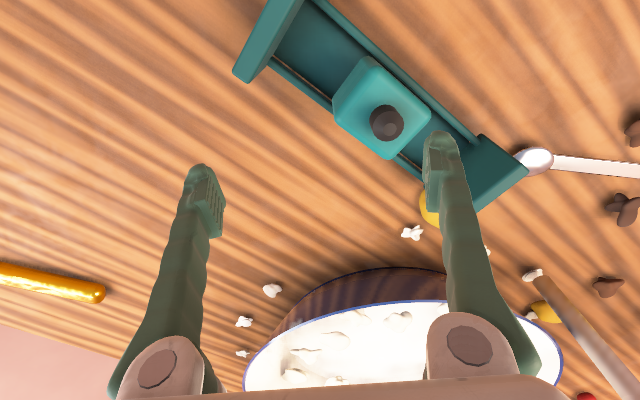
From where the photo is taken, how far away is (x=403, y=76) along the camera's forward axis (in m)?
0.277

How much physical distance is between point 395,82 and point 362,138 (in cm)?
5.0

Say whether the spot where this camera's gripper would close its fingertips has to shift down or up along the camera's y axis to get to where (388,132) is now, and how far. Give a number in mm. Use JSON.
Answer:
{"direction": "up", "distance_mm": 32}

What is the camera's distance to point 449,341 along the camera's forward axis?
0.065m

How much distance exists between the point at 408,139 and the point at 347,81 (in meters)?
0.077

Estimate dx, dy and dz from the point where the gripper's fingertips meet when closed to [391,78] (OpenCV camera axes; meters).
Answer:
(0.056, -0.075, 0.040)

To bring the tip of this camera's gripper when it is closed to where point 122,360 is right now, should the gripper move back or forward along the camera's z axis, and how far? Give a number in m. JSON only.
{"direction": "back", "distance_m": 0.098}

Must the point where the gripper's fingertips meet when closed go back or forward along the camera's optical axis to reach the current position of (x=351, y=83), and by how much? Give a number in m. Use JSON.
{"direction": "forward", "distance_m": 0.062}

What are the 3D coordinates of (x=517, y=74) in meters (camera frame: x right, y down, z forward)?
(0.216, -0.137, 0.308)

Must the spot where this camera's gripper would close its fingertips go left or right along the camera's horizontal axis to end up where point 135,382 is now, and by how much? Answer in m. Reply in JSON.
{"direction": "left", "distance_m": 0.044}

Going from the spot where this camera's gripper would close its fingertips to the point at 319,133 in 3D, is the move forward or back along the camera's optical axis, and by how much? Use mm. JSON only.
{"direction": "forward", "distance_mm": 170}

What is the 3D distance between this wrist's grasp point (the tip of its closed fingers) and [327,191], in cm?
21.7

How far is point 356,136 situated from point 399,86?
51 millimetres

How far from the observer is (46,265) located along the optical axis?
0.477 meters

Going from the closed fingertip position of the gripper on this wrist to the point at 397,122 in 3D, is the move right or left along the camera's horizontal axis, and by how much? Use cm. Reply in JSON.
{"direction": "right", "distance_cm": 5.8}

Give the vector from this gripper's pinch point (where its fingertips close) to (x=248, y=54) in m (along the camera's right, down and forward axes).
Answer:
(-0.052, -0.089, 0.033)

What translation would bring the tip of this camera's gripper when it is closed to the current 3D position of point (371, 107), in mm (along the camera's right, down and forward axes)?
(42, -55, 49)

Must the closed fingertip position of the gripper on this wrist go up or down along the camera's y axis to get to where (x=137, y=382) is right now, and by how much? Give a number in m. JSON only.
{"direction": "down", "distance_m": 0.063}

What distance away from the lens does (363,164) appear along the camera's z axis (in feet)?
1.212

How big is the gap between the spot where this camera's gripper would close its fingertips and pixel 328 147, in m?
0.187
